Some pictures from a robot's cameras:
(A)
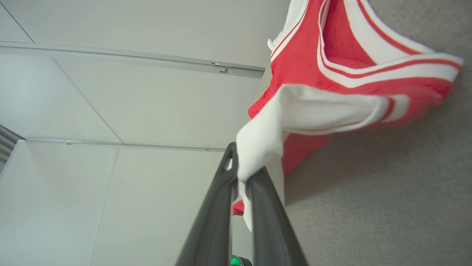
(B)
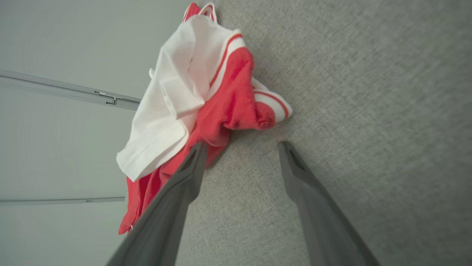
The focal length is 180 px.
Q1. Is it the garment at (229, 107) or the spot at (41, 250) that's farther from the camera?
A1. the spot at (41, 250)

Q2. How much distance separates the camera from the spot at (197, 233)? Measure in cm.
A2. roughly 15.8 cm

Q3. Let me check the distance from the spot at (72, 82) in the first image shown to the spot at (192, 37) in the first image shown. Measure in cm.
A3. roughly 52.5 cm

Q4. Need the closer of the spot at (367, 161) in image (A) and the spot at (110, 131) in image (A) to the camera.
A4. the spot at (367, 161) in image (A)

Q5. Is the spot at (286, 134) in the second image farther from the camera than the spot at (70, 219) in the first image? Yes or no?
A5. no

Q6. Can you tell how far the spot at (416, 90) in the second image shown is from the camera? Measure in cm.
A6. roughly 6.0 cm

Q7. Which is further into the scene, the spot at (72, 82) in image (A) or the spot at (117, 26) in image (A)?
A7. the spot at (72, 82) in image (A)

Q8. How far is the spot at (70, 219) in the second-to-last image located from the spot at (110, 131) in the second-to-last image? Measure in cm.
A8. roughly 56.2 cm

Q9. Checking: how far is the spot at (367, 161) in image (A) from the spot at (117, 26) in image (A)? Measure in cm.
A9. roughly 72.4 cm

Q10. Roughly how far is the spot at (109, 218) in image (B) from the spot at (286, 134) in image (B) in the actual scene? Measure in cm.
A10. roughly 149.2 cm

